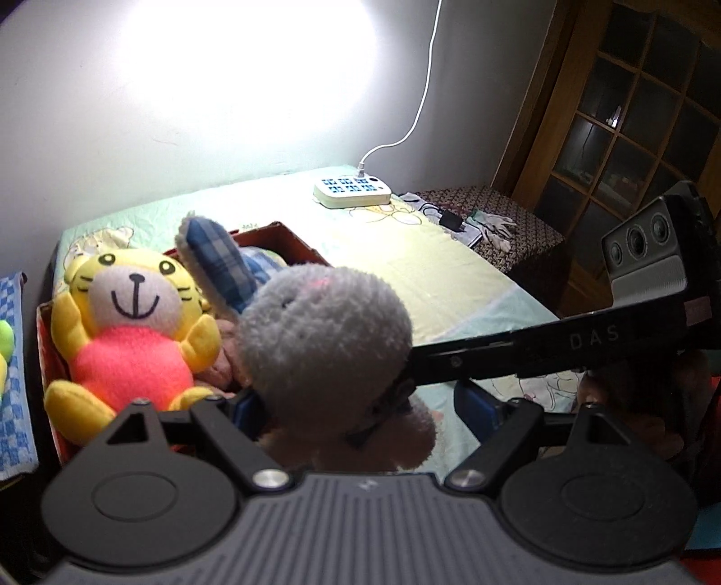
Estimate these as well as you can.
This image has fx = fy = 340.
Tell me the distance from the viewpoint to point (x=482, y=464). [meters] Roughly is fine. 0.06 meters.
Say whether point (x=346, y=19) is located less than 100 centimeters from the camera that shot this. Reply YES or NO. YES.
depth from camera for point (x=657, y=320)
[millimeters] 87 millimeters.
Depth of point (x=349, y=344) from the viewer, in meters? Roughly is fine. 0.12 meters.
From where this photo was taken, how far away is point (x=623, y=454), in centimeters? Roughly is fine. 6 centimeters.
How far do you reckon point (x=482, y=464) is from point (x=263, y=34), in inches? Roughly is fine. 30 inches.
